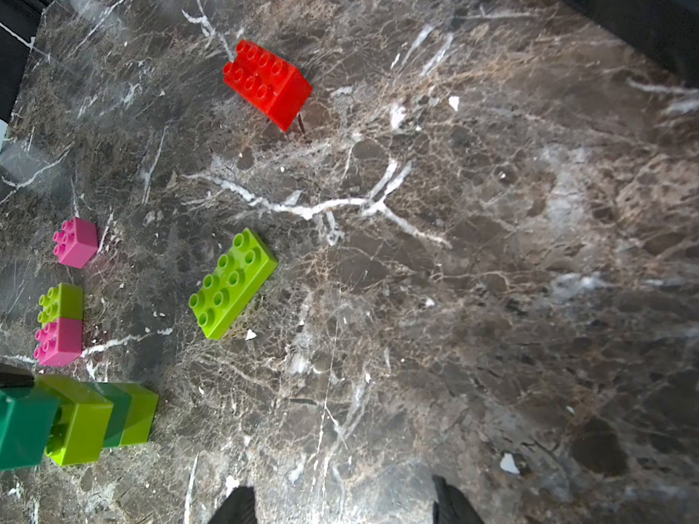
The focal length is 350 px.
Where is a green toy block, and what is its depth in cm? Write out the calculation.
Position in the image: (249, 263)
Opposite edges: (199, 324), (262, 243)
Span in the image = √((262 - 199)² + (324 - 243)²) = 103 px
Actual span ≈ 6.4 cm
Distance = focal length × actual span / span in the image = 350 × 6.4 / 103 = 21.7 cm
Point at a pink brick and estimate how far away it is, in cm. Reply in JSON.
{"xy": [76, 237], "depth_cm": 32.4}
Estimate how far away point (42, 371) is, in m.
0.344
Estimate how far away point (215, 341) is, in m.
0.231
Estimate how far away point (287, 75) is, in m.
0.219
